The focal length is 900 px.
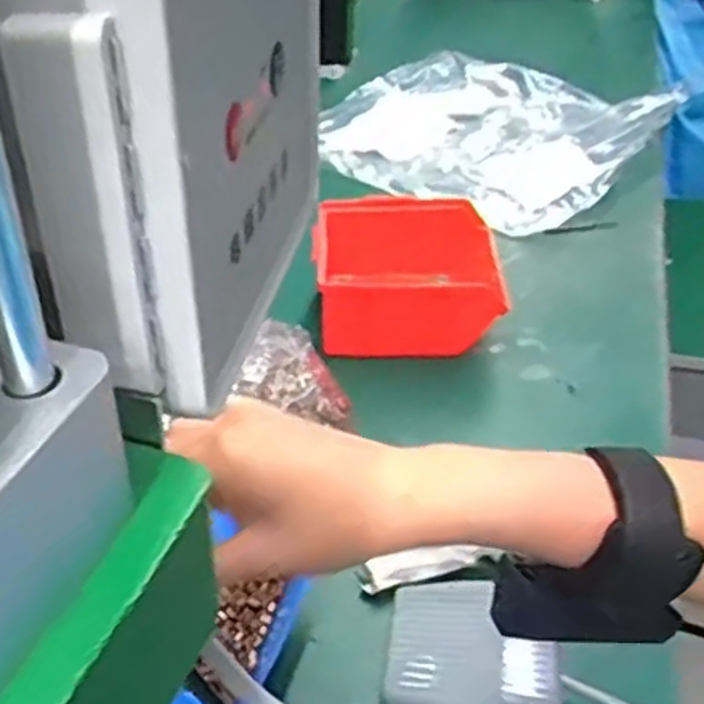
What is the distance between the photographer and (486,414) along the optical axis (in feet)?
2.228

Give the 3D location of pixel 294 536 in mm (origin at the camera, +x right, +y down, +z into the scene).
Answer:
(-21, 68, 331)

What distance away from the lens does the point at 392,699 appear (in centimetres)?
42.3

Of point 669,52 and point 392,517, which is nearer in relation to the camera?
point 392,517

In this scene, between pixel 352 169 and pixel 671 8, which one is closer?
pixel 352 169

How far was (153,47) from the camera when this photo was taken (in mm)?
115

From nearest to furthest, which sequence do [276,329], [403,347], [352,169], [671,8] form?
1. [276,329]
2. [403,347]
3. [352,169]
4. [671,8]

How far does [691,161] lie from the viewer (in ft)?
5.782

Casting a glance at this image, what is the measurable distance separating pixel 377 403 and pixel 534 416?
4.33 inches

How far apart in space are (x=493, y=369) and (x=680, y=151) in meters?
1.235

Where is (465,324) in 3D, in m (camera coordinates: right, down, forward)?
(0.076, -0.017, 0.644)

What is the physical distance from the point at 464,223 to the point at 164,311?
0.614 meters

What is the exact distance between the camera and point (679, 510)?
0.343 metres

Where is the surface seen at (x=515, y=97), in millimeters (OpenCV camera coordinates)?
(172, -274, 1050)

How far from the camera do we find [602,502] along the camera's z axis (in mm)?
343

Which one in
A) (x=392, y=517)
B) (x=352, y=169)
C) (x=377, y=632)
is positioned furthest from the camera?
(x=352, y=169)

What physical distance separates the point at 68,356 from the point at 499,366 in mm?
569

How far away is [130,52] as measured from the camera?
11.6 cm

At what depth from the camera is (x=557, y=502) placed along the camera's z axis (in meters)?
0.347

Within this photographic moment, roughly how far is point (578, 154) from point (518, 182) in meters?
0.077

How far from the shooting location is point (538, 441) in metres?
0.663

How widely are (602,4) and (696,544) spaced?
1.158m

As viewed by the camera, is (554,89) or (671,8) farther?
(671,8)
